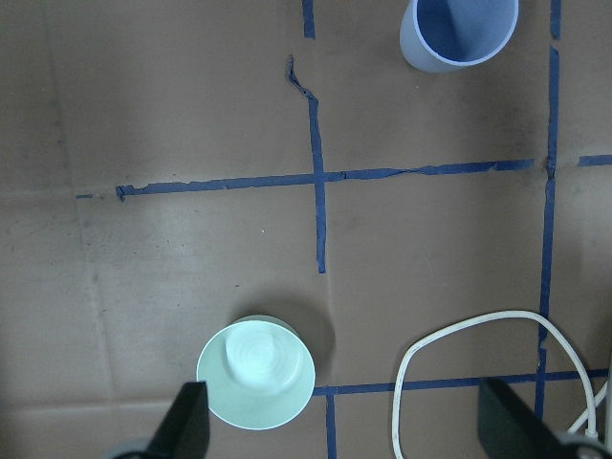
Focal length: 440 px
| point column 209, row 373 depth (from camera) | 0.462 meters |
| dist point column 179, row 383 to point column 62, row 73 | 0.343 meters |
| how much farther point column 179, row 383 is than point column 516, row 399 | 0.364 meters |
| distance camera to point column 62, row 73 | 0.426 meters |
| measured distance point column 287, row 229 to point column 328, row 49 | 0.181 meters |
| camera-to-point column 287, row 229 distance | 0.458 meters |
